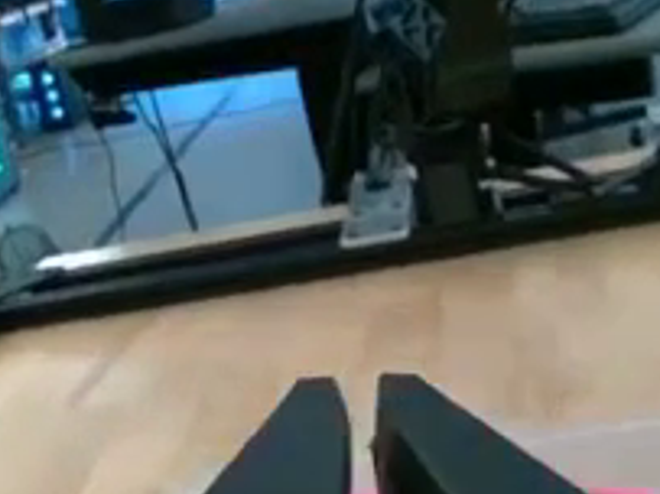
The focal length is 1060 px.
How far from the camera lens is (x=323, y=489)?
3.09 inches

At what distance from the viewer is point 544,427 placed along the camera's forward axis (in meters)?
0.51

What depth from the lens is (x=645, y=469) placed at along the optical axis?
1.378ft

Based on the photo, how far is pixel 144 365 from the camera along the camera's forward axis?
2.225ft

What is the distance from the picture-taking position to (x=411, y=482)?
0.288ft

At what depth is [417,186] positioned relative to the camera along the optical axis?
2.478ft

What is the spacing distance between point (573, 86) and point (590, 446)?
62.8cm

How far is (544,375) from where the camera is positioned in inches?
21.80

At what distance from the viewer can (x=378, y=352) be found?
2.039 ft

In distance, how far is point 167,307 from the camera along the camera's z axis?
77.0 centimetres

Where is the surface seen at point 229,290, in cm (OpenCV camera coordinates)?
(-7.5, 3.2, 76.6)

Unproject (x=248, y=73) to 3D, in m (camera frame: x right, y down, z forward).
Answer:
(-0.095, -0.199, 1.198)

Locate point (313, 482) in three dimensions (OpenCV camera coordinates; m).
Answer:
(-0.001, 0.018, 0.080)
